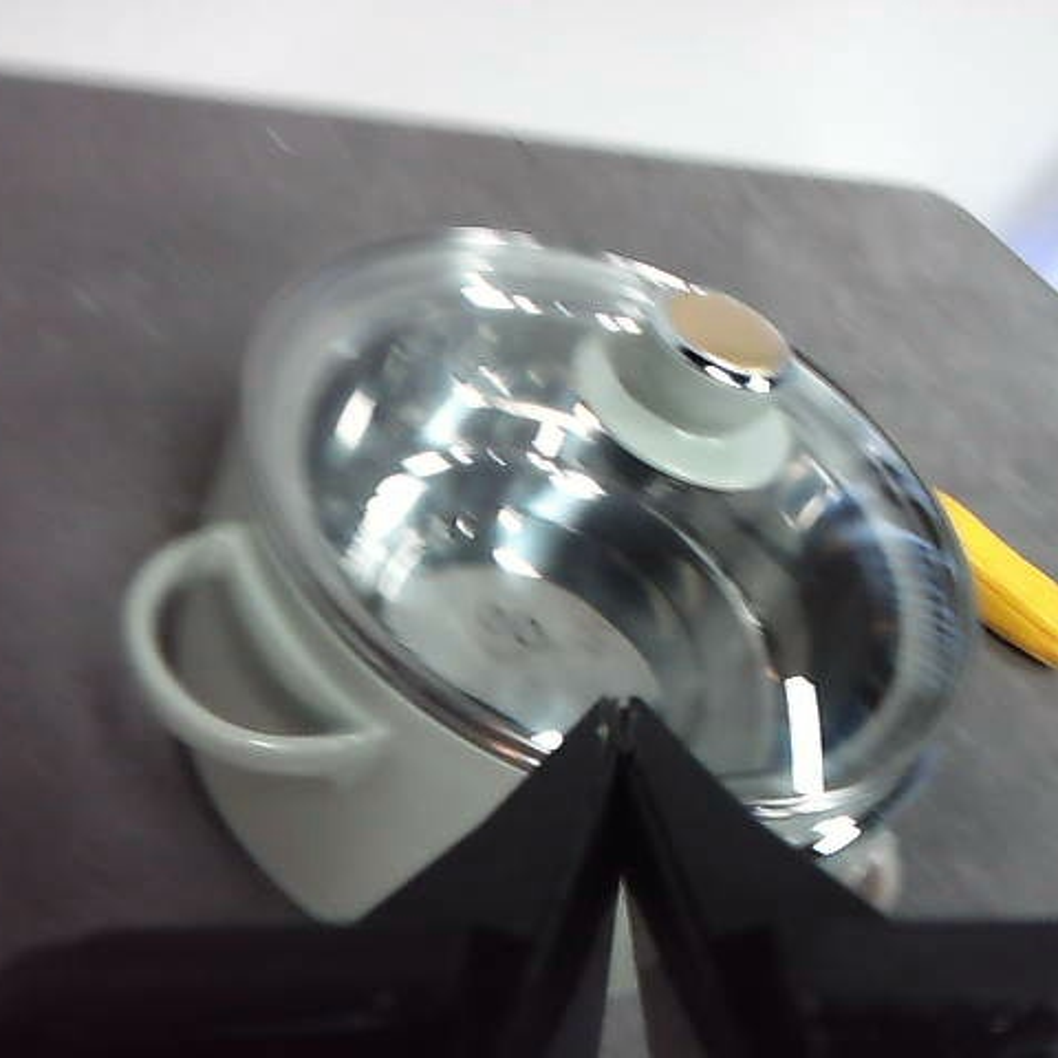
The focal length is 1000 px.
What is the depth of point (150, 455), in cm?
42.5
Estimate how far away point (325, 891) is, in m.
0.284
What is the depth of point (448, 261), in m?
0.353
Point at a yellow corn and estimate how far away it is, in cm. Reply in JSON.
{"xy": [1026, 607], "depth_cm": 54.6}
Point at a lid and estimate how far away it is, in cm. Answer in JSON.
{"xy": [549, 474], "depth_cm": 40.8}
